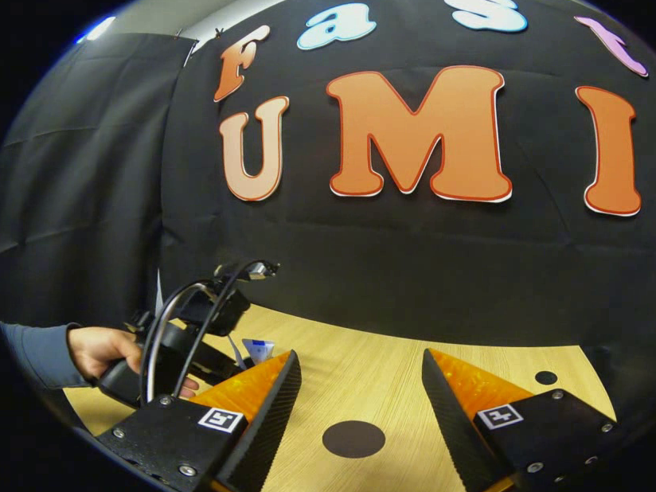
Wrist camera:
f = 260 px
From this vantage point, how far off is the point at x=333, y=314? Tell me briefly. -> The camera is separated from the point at x=333, y=314 by 66.7 centimetres.
Let me check the distance from the point at x=333, y=314 to the point at x=299, y=327. Tell me briefly. -> The real-world distance between the point at x=333, y=314 and the point at x=299, y=327 is approximately 10.9 centimetres.
Find how much deeper the point at x=279, y=235 is than the point at x=364, y=415 in this image. Tell me briefly. -> Depth-wise, the point at x=279, y=235 exceeds the point at x=364, y=415 by 34.4 centimetres.
